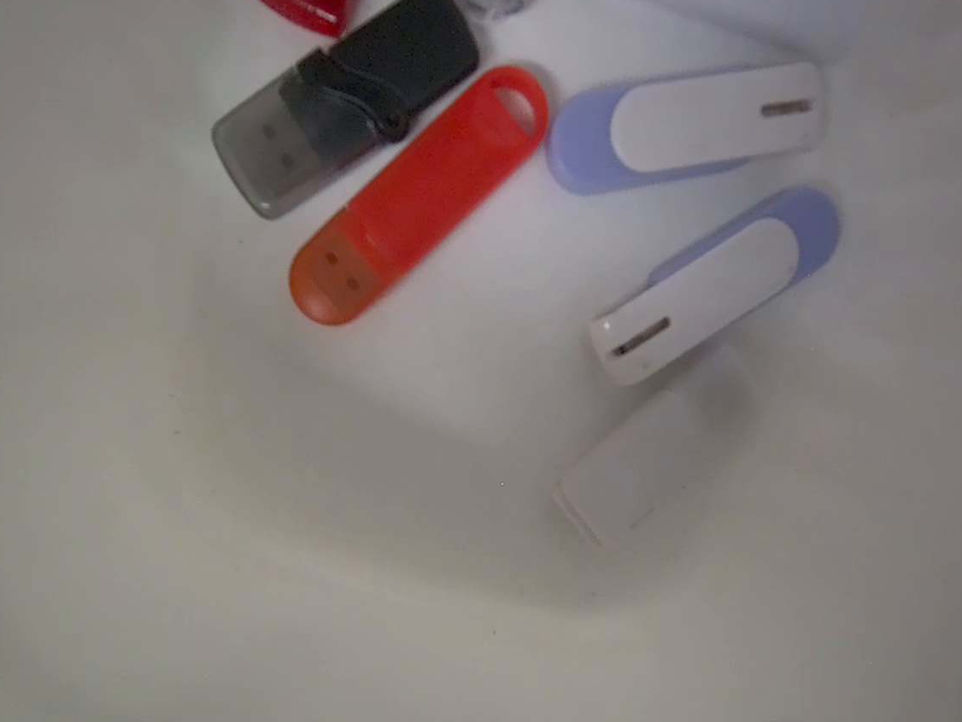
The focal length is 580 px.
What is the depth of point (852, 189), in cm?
13.4
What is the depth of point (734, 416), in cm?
14.2
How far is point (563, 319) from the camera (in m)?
0.134
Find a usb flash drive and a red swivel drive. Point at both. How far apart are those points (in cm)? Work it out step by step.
Usb flash drive: at (659, 130), depth ≈ 12.4 cm
Red swivel drive: at (483, 137), depth ≈ 12.1 cm
Gap across the image ≈ 3.8 cm
Depth gap = 12.4 − 12.1 = 0.3 cm
Straight-line distance = √(gap across the image² + depth gap²) = √(3.8² + 0.3²) = 3.8 cm
